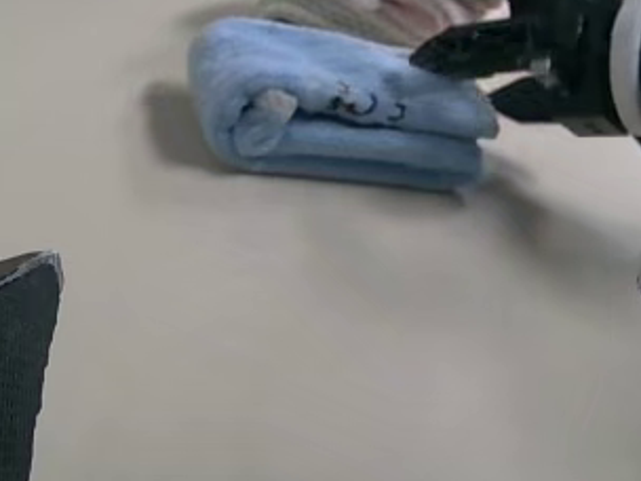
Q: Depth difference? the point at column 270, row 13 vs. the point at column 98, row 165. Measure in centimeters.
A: 22.6 centimetres.
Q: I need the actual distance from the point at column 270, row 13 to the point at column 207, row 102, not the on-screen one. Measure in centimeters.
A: 22.7 centimetres.
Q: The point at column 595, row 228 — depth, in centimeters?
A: 42.1 centimetres.
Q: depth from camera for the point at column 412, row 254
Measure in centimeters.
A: 35.8 centimetres.
